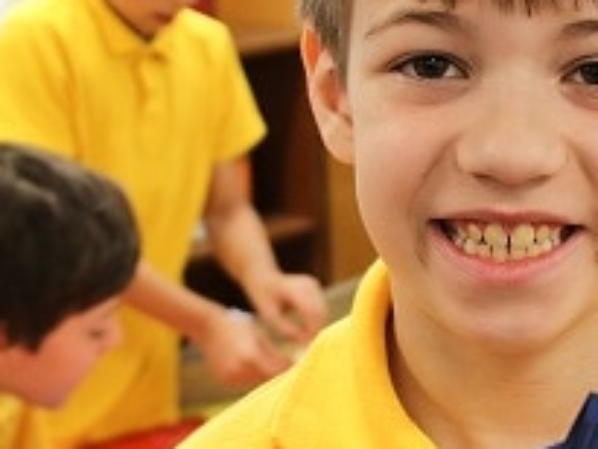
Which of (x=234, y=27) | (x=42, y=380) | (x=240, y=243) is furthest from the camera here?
(x=234, y=27)

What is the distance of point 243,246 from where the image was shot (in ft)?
8.76

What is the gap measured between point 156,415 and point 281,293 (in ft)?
0.80

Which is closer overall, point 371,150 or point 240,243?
point 371,150

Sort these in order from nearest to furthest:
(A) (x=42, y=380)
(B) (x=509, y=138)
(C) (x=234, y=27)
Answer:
(B) (x=509, y=138) → (A) (x=42, y=380) → (C) (x=234, y=27)

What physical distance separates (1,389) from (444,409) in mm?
946

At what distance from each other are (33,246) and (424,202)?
3.06 feet

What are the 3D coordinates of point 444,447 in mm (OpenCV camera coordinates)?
(83, 126, 972)

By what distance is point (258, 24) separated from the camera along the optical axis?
442 cm

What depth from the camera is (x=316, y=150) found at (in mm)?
4217

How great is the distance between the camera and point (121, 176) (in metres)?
2.52

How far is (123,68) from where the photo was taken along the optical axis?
2.50 meters

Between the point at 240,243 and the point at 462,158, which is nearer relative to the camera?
the point at 462,158

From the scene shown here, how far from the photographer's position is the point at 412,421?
970 millimetres

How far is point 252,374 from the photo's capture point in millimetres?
2219

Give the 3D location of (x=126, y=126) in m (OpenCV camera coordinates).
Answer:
(-0.25, -0.14, 2.51)

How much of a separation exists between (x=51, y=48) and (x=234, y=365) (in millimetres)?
543

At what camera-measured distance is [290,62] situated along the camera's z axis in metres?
4.26

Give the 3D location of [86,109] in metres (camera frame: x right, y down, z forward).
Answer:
(-0.30, -0.16, 2.46)

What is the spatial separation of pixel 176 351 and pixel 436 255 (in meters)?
1.62

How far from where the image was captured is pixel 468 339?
93 cm

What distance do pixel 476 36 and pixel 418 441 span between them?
23 centimetres
